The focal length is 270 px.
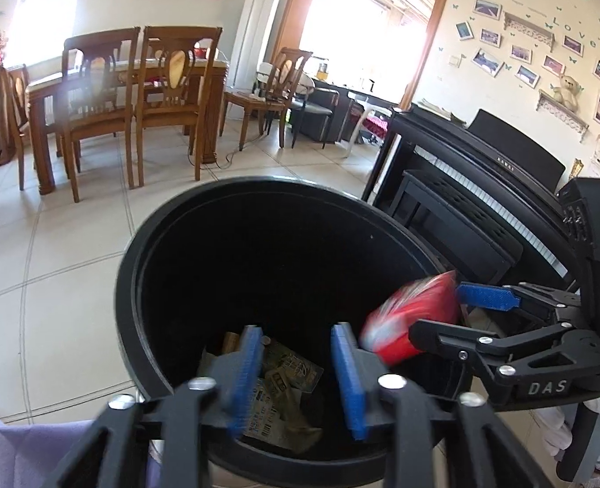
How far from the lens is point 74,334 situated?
2.229 feet

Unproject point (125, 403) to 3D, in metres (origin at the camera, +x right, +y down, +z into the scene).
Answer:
(-0.052, 0.046, 0.058)

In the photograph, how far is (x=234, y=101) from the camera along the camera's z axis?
2.12 metres

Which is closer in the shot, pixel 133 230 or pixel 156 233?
pixel 156 233

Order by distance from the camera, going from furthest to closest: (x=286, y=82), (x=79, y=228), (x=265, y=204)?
(x=286, y=82) > (x=79, y=228) > (x=265, y=204)

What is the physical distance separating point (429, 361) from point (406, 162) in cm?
172.0

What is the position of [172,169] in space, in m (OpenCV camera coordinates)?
(-0.876, -0.531, 1.698)

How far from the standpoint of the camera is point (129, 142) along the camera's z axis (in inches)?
52.09

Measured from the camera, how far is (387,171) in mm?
1710

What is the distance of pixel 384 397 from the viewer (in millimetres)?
67

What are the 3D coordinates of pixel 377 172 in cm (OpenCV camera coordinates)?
(50.9, -47.3, 170.6)

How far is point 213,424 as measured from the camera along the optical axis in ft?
0.19

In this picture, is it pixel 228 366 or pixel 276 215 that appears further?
pixel 276 215

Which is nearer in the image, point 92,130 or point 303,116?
point 92,130

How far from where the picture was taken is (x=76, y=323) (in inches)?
28.17

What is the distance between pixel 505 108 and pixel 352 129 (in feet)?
7.33

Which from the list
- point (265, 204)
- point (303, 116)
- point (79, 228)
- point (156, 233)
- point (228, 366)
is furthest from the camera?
point (303, 116)

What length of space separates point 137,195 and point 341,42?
3.68 meters

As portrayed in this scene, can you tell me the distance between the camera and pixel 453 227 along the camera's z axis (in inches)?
46.21

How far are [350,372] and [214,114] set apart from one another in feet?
6.45

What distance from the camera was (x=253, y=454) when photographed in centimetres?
8.3

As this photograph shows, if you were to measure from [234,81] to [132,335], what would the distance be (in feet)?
11.36

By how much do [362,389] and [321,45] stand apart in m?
4.25
